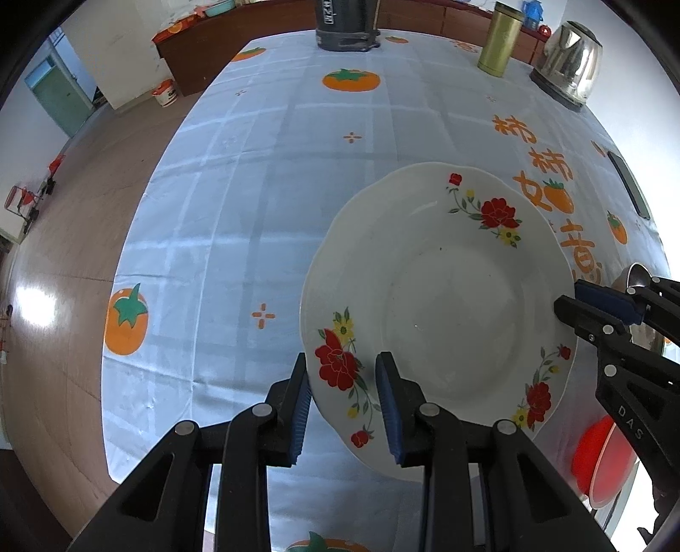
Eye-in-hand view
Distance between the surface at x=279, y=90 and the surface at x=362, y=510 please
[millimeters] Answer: 525mm
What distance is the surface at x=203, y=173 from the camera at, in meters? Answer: 0.263m
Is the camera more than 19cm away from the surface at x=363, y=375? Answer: nope
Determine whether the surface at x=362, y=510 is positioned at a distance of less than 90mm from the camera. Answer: nope
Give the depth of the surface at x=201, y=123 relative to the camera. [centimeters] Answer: 29.8cm
